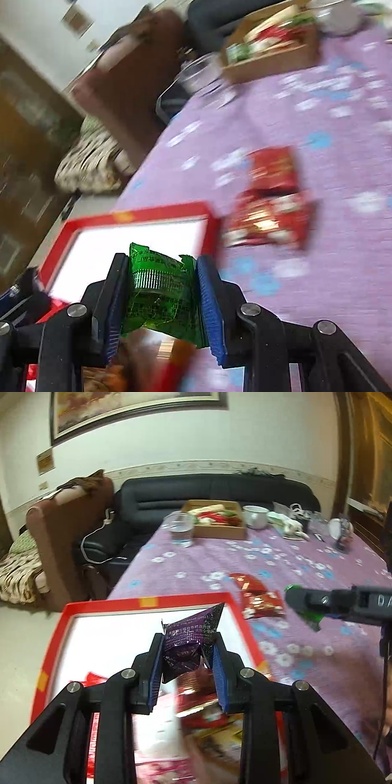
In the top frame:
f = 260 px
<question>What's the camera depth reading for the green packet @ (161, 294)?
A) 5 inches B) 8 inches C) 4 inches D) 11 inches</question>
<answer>C</answer>
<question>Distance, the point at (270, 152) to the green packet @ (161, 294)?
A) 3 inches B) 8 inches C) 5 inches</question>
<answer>B</answer>
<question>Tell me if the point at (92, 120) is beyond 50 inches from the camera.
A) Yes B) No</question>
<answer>A</answer>
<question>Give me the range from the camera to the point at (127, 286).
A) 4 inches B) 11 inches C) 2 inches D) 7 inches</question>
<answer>A</answer>
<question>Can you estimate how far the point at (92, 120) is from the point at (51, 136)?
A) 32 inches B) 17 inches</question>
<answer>A</answer>
